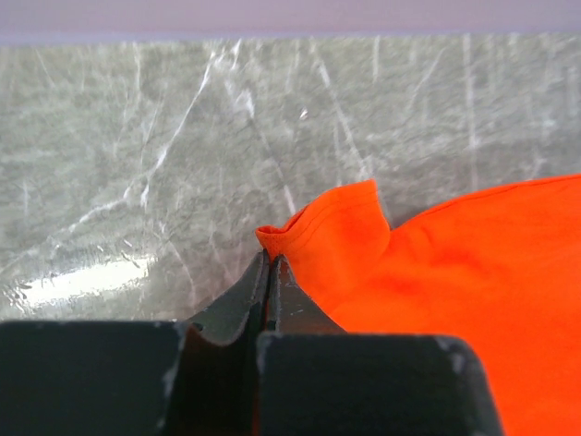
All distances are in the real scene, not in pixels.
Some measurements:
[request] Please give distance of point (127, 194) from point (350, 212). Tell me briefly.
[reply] Straight-line distance, point (127, 194) to point (350, 212): 8.6 in.
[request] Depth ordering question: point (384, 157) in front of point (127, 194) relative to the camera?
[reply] no
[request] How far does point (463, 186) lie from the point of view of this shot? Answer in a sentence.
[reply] From the viewpoint of this photo, point (463, 186) is 18.2 in away.
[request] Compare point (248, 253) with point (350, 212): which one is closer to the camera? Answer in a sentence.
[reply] Between point (248, 253) and point (350, 212), the one that comes first in depth is point (350, 212).
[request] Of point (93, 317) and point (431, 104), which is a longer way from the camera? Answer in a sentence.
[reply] Between point (93, 317) and point (431, 104), the more distant from the lens is point (431, 104).
